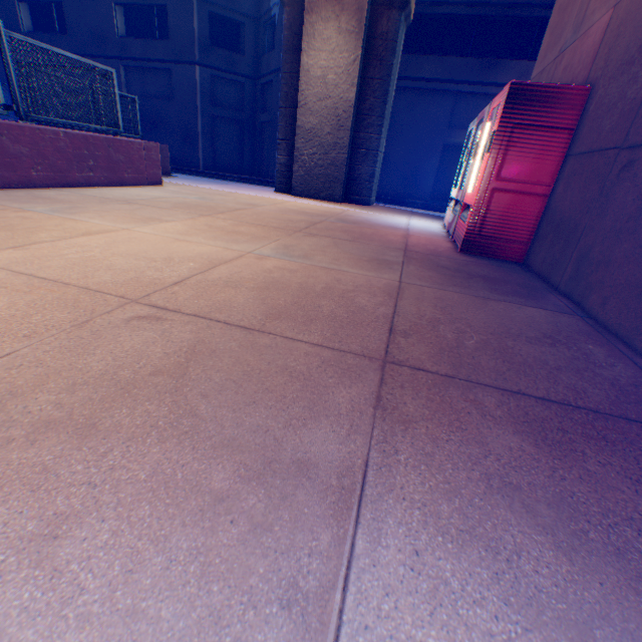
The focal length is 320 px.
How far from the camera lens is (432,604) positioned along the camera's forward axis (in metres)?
0.73

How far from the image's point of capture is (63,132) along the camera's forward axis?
548 cm

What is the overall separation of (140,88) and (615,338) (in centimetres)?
2771

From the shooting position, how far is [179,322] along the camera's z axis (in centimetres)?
177

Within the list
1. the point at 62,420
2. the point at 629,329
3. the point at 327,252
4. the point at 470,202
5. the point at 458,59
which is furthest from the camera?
the point at 458,59

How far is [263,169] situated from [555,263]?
22.4 m

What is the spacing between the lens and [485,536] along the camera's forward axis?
2.90 feet

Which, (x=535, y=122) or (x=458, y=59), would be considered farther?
(x=458, y=59)

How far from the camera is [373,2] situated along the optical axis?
7590 millimetres

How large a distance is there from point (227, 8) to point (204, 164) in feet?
28.1

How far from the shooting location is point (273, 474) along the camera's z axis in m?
0.98

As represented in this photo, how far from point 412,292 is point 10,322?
8.49 ft

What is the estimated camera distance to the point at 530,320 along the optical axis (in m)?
2.45

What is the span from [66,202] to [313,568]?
5.72 m

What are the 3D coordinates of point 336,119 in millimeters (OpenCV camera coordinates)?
(408, -5277, 8422)

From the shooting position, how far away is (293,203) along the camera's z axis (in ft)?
26.2

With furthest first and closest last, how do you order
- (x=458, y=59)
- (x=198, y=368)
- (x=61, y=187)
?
(x=458, y=59), (x=61, y=187), (x=198, y=368)

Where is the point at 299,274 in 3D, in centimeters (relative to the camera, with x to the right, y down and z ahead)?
(-19, -41, 281)

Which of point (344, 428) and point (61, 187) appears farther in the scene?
point (61, 187)

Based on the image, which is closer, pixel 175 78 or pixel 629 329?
pixel 629 329

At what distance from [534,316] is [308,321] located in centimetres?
186

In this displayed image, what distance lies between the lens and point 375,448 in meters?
1.12

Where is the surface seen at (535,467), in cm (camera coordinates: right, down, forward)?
(75, 52, 113)
